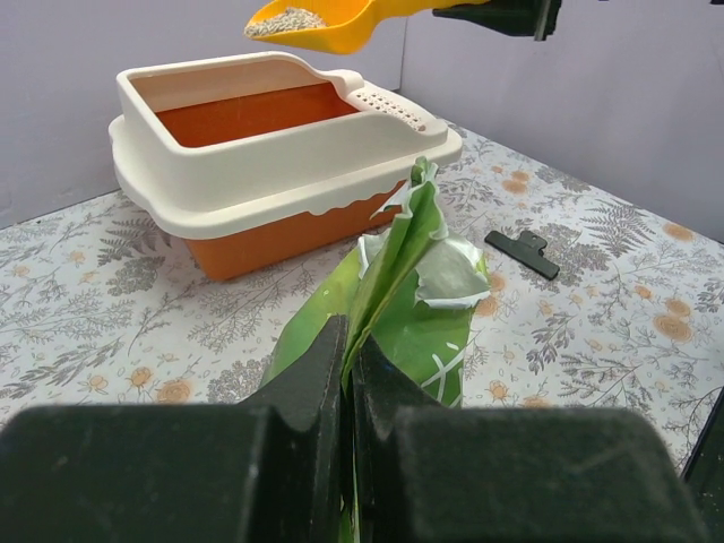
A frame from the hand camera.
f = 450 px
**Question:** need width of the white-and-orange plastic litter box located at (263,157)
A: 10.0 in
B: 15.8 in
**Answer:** B

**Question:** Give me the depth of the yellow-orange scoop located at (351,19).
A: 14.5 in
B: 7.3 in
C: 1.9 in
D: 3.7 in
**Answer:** A

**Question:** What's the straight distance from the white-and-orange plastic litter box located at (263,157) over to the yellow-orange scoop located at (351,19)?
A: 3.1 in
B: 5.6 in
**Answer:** B

